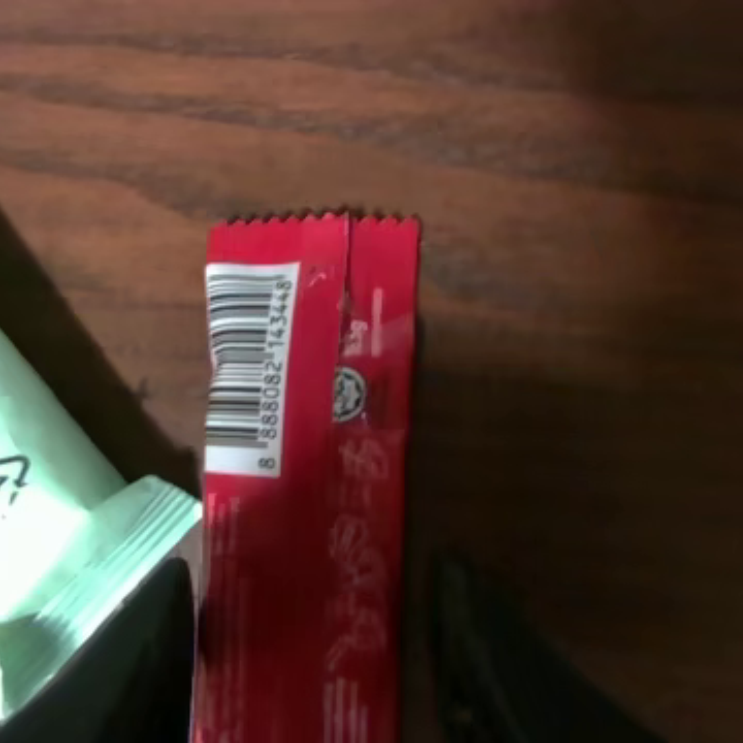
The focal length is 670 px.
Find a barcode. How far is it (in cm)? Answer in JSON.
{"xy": [252, 289], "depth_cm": 10.3}
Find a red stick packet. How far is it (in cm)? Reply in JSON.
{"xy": [312, 275], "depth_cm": 10.1}
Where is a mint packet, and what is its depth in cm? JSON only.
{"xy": [38, 537], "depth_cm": 9.6}
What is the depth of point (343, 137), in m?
0.110
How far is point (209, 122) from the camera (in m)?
0.117
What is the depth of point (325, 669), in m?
0.094
